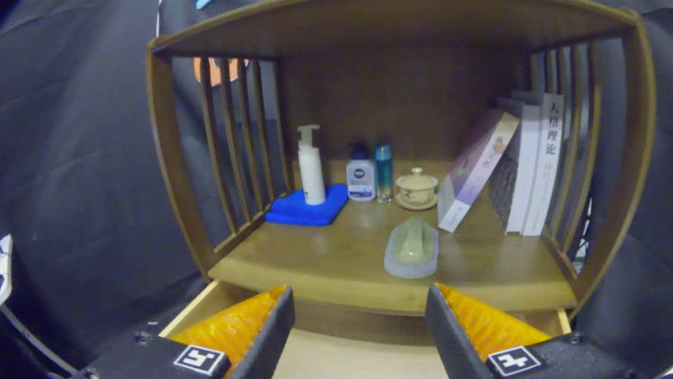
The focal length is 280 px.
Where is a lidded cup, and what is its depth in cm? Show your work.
Position in the image: (417, 189)
Endpoints: (395, 187), (437, 189)
Size in pixels = sqrt((437 - 395)**2 + (189 - 187)**2) = 42 px
Physical size ~ 8.3 cm
Distance from the camera = focal length * physical size / size in pixels = 280 * 8.3 / 42 = 55.3 cm
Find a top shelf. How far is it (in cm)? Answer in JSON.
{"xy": [402, 11], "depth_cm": 26.4}
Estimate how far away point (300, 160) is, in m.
0.551
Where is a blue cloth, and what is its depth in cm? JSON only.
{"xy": [301, 210], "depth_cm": 52.3}
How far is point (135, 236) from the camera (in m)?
0.818
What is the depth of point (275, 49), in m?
0.418
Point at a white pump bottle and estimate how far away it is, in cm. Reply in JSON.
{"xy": [310, 165], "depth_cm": 55.0}
